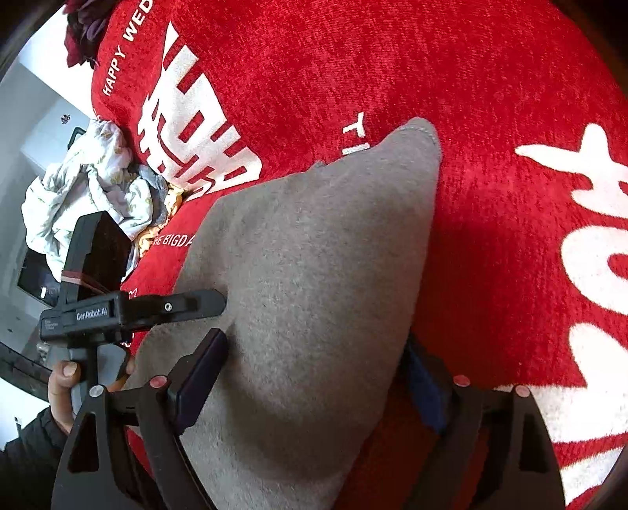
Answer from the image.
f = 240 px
Question: Which of point (110,237) and point (229,402) is at the front, depth-wise?
Answer: point (229,402)

Question: Estimate the camera's range to point (146,322). I need it in millimeters. Just the number.
Answer: 126

Question: Say the depth of point (158,92). I need it in millimeters. Just the number.
Answer: 279

